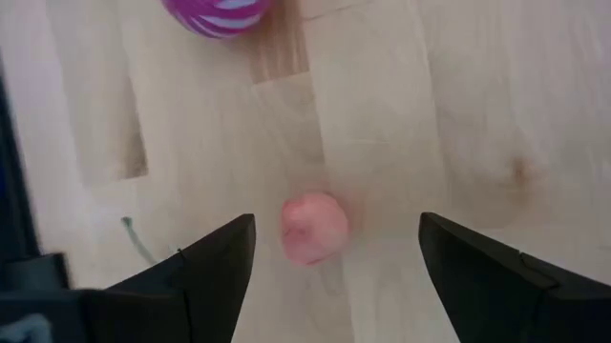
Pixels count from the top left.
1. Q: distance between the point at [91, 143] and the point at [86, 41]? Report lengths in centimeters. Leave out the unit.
5.5
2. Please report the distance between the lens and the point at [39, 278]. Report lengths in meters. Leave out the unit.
0.181
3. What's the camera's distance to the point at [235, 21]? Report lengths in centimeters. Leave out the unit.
11.2
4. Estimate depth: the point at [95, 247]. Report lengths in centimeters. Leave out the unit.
17.6
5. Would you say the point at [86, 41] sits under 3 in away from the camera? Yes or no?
No.
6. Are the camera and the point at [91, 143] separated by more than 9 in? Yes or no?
No.
